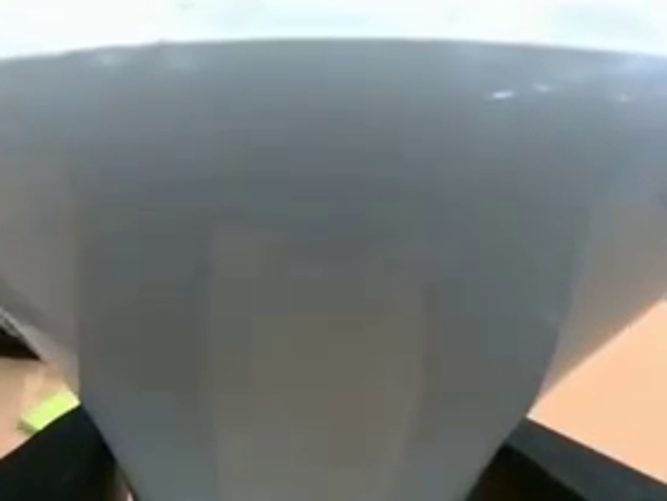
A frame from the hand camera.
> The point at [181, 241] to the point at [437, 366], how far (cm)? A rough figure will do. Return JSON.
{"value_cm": 3}
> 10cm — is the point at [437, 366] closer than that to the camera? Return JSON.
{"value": true}
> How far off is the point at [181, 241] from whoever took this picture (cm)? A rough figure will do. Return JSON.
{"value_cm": 6}
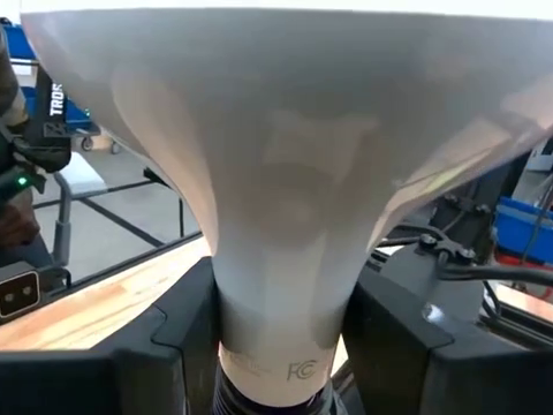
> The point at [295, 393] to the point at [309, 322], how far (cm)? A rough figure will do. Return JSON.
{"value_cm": 2}
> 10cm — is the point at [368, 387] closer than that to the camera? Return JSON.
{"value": true}
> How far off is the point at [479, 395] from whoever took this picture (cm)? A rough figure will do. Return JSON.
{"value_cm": 5}
